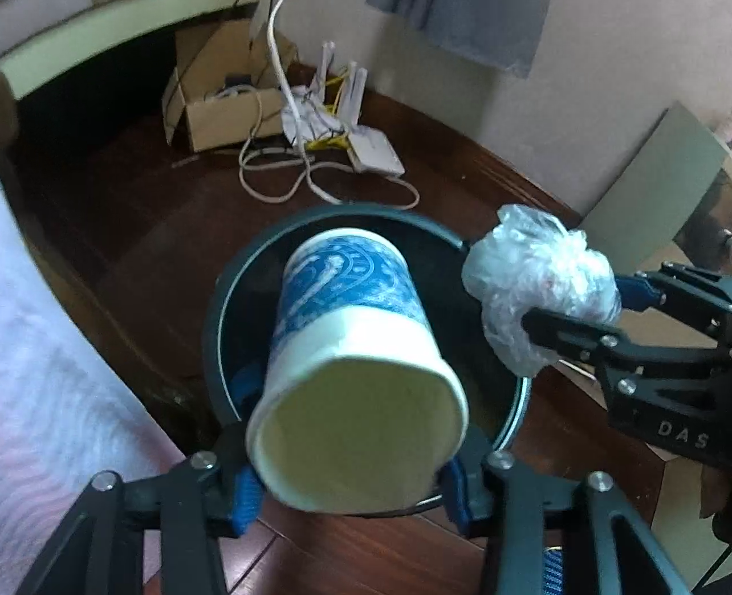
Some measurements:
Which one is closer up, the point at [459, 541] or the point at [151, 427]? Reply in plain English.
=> Comparing the point at [459, 541] with the point at [151, 427], the nearer to the camera is the point at [151, 427].
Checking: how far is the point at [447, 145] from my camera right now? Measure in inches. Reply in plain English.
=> The range from the camera to the point at [447, 145] is 29.4 inches.
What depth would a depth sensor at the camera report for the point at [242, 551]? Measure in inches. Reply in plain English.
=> Looking through the camera, the point at [242, 551] is about 12.7 inches away.
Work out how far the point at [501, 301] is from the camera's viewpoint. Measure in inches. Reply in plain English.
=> By my estimate, the point at [501, 301] is 6.0 inches from the camera.
